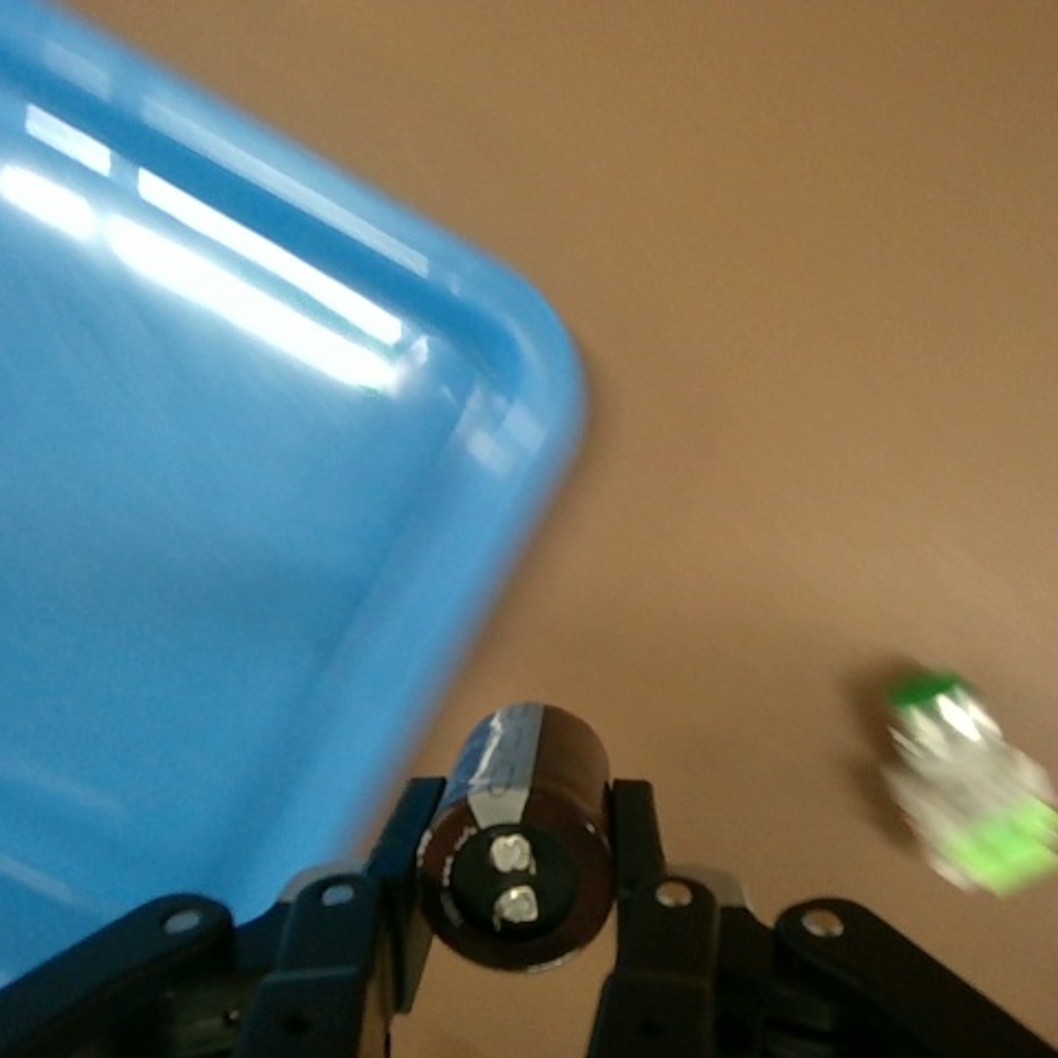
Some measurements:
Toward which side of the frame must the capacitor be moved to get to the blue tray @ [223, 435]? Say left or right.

left

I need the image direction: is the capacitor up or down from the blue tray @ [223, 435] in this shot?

down

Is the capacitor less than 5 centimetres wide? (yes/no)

yes

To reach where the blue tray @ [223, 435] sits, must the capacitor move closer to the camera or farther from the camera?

farther

